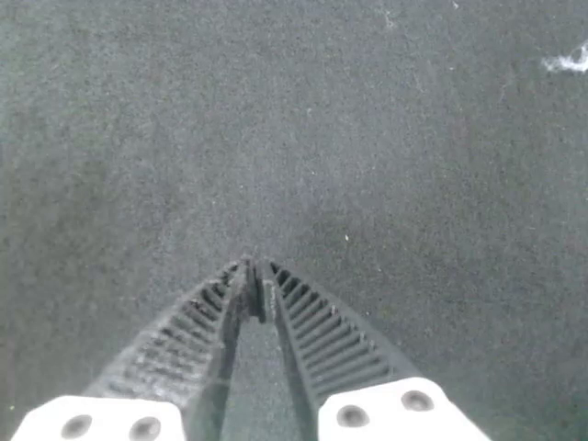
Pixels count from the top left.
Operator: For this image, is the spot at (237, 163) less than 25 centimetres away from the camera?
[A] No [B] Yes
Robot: B
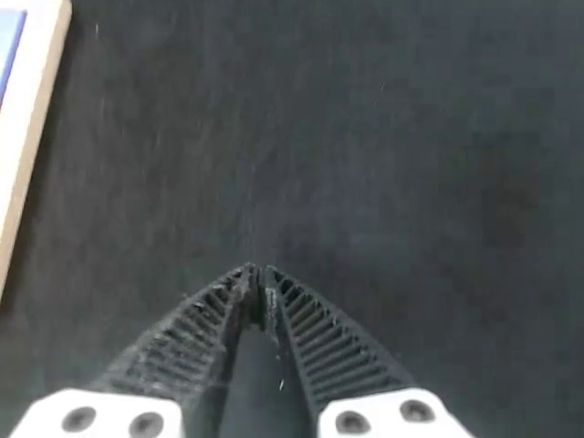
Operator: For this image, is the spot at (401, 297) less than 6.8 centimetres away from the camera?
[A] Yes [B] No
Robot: B
